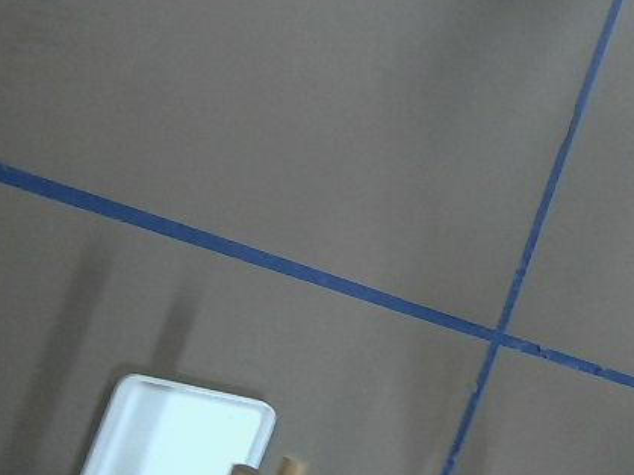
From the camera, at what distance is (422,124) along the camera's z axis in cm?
49.9

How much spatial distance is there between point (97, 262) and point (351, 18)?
0.22 m

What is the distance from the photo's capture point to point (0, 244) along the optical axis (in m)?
0.39

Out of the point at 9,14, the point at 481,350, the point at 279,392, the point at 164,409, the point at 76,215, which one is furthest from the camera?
the point at 481,350

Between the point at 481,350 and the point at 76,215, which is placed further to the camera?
the point at 481,350

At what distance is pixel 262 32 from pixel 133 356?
21.3 cm

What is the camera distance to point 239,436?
470 millimetres

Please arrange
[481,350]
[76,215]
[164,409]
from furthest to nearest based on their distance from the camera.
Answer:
[481,350], [164,409], [76,215]

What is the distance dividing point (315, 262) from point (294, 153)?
0.07 m

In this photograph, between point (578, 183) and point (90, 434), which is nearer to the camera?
point (90, 434)

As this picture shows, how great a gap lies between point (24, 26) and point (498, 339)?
1.310ft

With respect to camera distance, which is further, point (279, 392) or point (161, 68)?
point (279, 392)

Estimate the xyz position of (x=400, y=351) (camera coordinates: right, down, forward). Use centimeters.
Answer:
(6.2, 8.5, 52.0)

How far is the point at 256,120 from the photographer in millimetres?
445

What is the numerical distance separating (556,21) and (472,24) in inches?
3.18

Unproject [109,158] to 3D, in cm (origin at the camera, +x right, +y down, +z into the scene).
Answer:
(-11.8, -4.5, 41.0)

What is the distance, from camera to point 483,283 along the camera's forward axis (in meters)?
0.55

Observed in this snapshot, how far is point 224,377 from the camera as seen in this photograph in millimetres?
461

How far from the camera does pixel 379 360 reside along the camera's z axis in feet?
1.68

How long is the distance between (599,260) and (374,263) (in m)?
0.23

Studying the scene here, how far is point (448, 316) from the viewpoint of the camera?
1.757ft

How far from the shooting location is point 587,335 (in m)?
0.61

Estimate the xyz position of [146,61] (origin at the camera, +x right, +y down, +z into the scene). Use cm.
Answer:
(-9.7, -10.1, 41.1)
